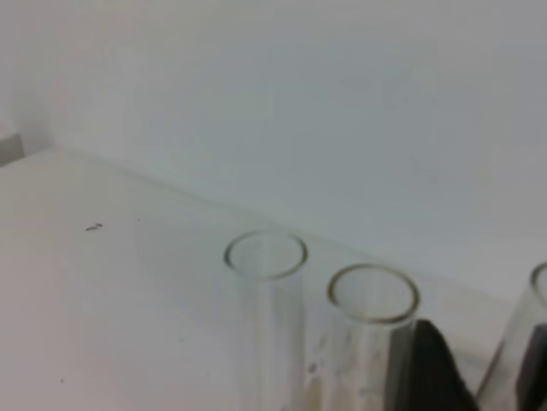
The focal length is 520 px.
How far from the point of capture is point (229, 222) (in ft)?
1.273

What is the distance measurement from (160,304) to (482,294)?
18.9 centimetres

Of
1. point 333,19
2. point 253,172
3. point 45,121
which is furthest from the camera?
point 45,121

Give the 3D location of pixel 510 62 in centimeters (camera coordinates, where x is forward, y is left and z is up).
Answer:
(25.1, -11.8, 7.5)

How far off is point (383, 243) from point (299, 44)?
13.3 cm

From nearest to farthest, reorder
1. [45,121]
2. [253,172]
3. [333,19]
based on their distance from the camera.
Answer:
1. [333,19]
2. [253,172]
3. [45,121]

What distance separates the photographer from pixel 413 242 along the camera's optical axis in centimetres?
31.9

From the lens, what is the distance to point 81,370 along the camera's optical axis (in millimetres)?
267

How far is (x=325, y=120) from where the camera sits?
1.053 feet

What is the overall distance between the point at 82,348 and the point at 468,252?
0.223 metres

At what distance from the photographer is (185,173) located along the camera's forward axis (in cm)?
41.5

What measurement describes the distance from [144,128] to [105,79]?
0.048 m

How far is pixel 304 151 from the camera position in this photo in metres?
0.340

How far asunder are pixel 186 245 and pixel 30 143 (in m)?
0.250

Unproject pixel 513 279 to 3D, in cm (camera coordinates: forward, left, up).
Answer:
(29.5, -14.0, -3.3)

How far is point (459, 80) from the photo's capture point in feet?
0.877

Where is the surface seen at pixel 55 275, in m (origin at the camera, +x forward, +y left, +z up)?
(0.333, 0.133, -0.035)

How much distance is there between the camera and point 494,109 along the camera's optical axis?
0.264m

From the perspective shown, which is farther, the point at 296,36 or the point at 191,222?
the point at 191,222

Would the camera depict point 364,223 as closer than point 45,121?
Yes

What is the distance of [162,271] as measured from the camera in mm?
338

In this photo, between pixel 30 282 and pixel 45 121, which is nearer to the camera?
pixel 30 282

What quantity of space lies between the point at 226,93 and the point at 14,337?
19.8cm
